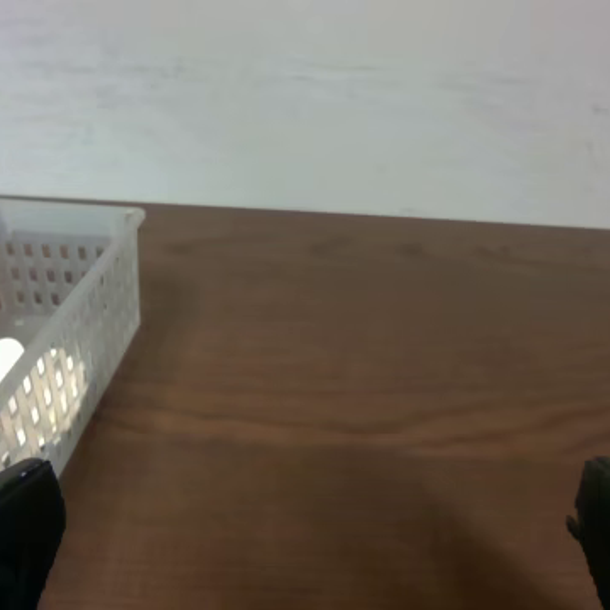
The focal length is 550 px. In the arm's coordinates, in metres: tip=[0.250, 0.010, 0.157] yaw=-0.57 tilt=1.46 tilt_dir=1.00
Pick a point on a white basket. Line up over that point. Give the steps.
White basket: pixel (21, 271)
Spot straight below the gripper: below the image
Error right in the image: about -0.210 m
Error up in the image: about 0.291 m
Image right, in the arm's axes = (cos(yaw), sin(yaw)) = (cos(-0.57), sin(-0.57)) = (0.842, -0.540)
Image up, in the arm's axes = (-sin(yaw), cos(yaw)) = (0.540, 0.842)
Move = error right * image right + error up * image up = -0.210 * (0.842, -0.540) + 0.291 * (0.540, 0.842) = (-0.020, 0.358) m
Goal = tip + move = (0.250, 0.010) + (-0.020, 0.358) = (0.230, 0.368) m
Length of the move = sqrt((-0.020)^2 + 0.358^2) = 0.359 m
Lined up already (within 0.02 m)? 0.359 >= 0.02, so no
